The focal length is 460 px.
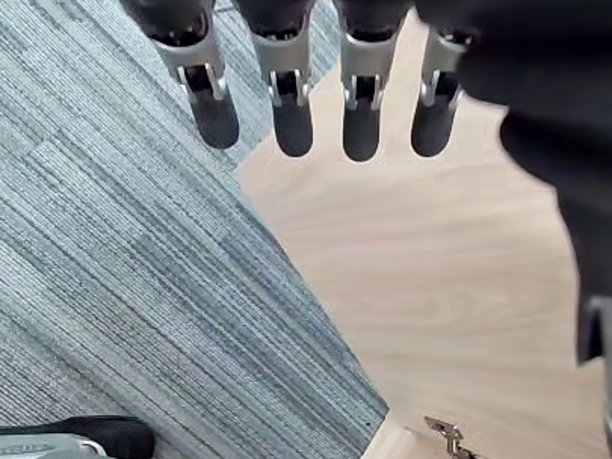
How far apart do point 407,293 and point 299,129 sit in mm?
283

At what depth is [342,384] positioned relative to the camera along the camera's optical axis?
669 mm

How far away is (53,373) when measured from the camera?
544 mm

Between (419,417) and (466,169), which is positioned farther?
(419,417)

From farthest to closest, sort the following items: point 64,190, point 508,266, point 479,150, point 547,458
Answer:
point 64,190, point 547,458, point 508,266, point 479,150

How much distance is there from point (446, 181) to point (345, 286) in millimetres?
252

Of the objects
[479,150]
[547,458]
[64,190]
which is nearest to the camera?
[479,150]

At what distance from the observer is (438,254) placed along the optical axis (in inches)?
13.47

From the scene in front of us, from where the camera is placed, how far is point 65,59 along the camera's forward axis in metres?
0.60

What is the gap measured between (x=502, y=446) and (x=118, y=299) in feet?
1.51

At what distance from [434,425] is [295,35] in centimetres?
54.2

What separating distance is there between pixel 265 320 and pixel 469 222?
40.4 cm

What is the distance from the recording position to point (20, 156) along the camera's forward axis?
56.4 cm

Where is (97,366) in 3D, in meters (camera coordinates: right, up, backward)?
(-0.238, -0.158, -0.561)

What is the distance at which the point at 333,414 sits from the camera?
0.66 metres

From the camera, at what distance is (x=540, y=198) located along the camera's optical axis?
0.782 feet

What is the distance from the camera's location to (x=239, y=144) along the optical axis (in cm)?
66.5

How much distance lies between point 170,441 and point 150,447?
2.4 cm

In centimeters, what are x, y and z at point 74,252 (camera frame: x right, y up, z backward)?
(-26.7, -2.8, -57.0)

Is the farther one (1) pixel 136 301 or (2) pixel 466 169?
(1) pixel 136 301

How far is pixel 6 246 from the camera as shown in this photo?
0.55 m

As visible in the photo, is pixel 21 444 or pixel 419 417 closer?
pixel 21 444

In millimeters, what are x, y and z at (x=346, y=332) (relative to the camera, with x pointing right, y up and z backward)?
(56, -137, -605)
